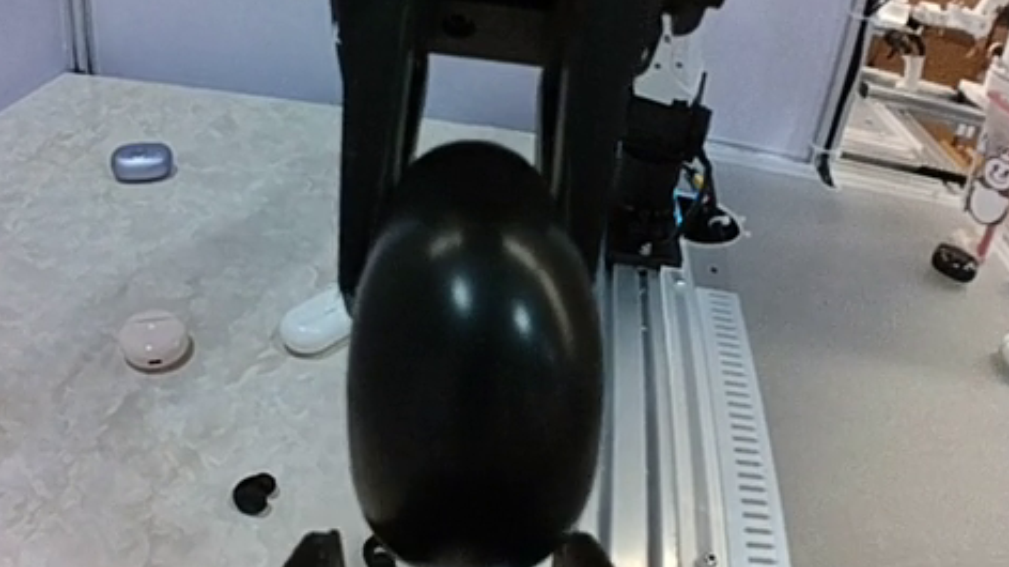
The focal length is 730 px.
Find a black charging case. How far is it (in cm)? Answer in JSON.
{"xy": [471, 362], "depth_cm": 5.9}
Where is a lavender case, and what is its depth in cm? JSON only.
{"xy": [142, 161], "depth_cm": 66.9}
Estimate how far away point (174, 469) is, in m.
0.384
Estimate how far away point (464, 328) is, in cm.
6.2
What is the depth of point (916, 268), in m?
0.640
